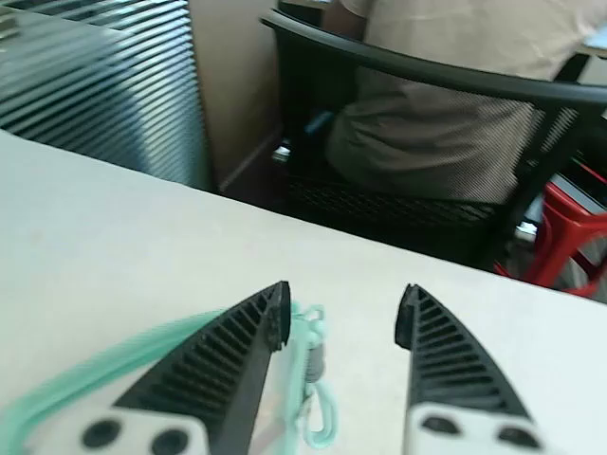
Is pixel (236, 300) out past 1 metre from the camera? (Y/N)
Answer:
N.
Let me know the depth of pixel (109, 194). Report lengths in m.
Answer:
0.529 metres.
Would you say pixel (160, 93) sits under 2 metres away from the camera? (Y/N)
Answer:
Y.
